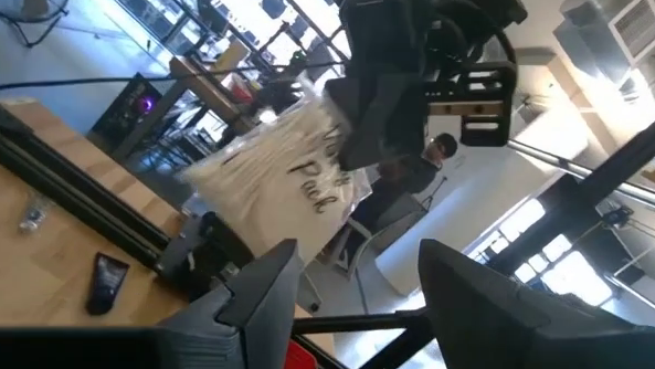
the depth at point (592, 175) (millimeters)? 562
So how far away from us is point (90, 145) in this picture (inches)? 25.9
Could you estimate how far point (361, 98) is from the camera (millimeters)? 253
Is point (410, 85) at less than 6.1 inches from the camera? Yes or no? No
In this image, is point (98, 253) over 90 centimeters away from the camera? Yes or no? No
